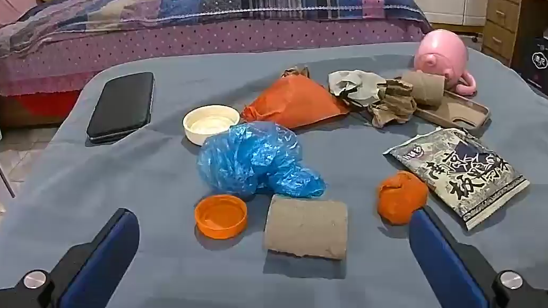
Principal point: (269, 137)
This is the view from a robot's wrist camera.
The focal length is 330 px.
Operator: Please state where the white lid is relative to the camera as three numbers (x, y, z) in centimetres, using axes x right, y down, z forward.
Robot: (-6.5, 0.6, 35.0)
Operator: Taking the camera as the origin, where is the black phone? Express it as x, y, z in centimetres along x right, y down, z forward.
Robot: (-19.0, -1.5, 38.9)
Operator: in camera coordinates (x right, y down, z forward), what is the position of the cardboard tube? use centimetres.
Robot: (2.3, 7.2, 20.6)
